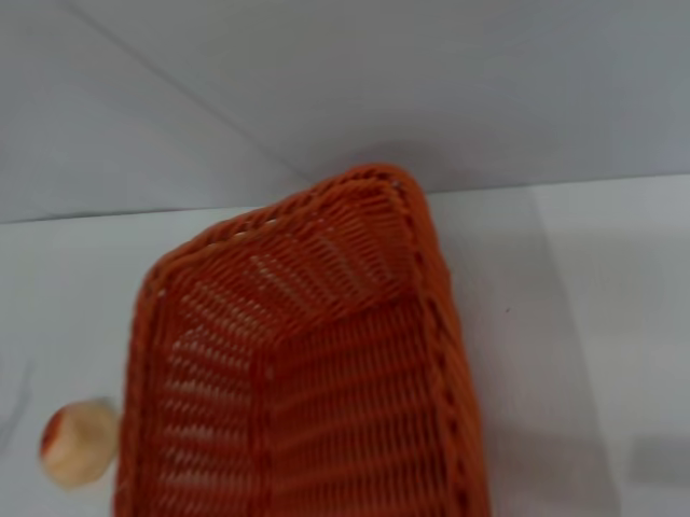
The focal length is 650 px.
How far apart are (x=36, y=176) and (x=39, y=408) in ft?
0.675

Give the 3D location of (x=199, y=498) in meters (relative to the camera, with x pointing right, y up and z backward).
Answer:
(-0.090, -0.141, -0.389)

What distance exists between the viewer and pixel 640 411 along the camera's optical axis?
29.9cm

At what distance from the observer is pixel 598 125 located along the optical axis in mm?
308

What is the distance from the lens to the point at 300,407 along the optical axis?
1.343 ft

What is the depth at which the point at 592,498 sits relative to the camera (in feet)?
0.973

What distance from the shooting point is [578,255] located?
34.6 cm

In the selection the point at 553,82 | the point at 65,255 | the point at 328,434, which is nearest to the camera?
the point at 553,82

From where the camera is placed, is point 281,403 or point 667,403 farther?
point 281,403

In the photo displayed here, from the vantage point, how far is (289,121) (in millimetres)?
367

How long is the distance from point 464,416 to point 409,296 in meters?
0.131

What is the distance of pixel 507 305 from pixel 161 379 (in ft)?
0.686

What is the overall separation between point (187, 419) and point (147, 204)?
0.809ft

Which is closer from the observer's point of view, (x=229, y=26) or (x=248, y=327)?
(x=229, y=26)

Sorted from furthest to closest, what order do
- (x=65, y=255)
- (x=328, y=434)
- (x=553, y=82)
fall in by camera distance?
1. (x=65, y=255)
2. (x=328, y=434)
3. (x=553, y=82)

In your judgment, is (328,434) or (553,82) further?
(328,434)

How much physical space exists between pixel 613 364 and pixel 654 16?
159 mm

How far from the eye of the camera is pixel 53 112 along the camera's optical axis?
0.430 meters

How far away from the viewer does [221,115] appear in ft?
1.245

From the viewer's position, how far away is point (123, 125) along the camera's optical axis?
0.425 m

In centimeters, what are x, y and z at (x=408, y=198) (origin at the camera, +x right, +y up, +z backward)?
(2.7, 3.0, -31.8)

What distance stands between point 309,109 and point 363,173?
1.85 inches

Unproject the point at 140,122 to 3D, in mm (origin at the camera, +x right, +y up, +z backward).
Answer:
(-133, 87, -413)
